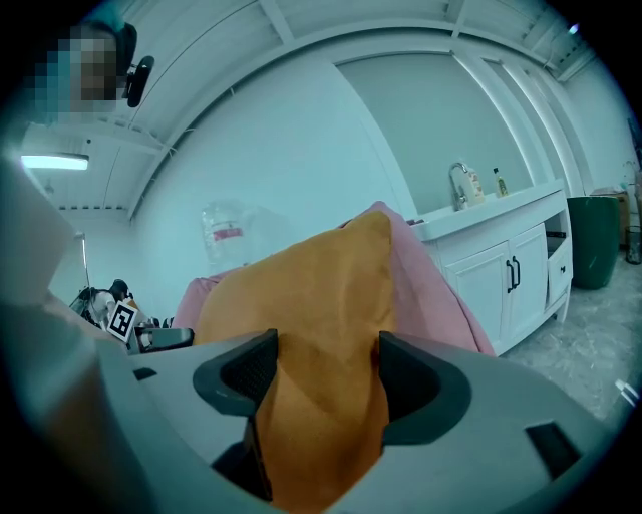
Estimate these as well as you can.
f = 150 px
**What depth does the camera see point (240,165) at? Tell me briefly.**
About 103.0 cm from the camera.

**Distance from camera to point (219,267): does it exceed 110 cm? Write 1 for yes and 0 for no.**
0

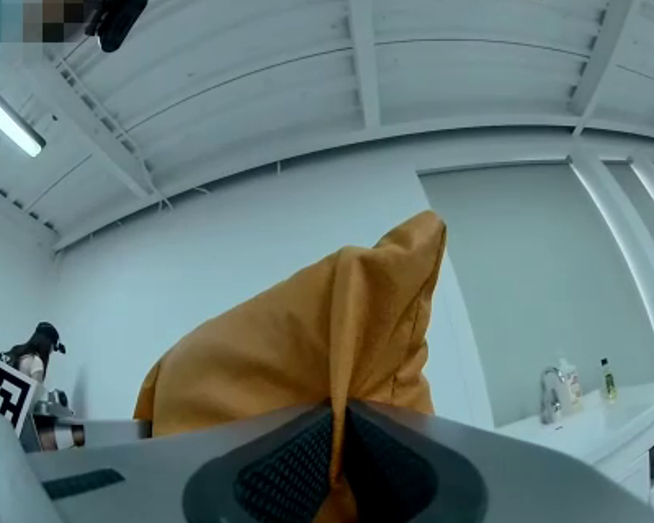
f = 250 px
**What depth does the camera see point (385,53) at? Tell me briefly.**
About 131.0 cm from the camera.

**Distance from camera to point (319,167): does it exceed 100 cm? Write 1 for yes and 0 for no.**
1

